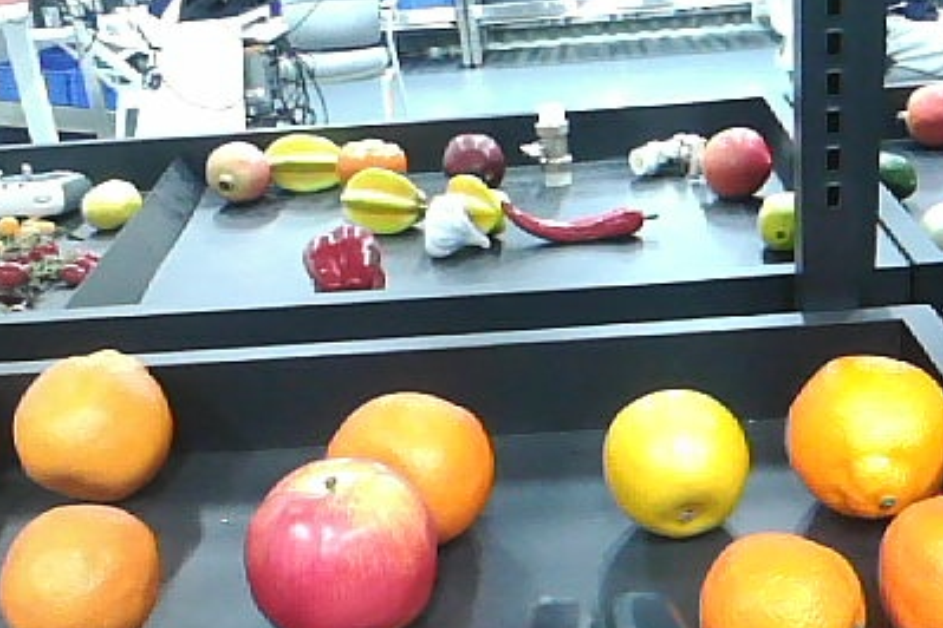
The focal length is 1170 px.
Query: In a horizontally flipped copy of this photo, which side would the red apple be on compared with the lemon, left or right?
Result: Right
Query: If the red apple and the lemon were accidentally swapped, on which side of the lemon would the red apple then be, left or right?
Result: Right
